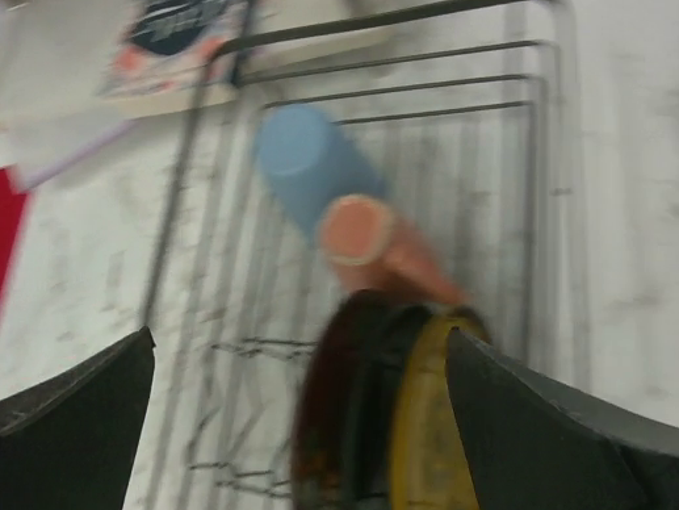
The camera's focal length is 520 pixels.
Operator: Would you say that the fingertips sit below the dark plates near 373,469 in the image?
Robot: No.
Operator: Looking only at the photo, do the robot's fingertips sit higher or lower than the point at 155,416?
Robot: The robot's fingertips are higher in the photo.
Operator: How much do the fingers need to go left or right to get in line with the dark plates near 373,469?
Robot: It comes to 3.3 cm to the right.
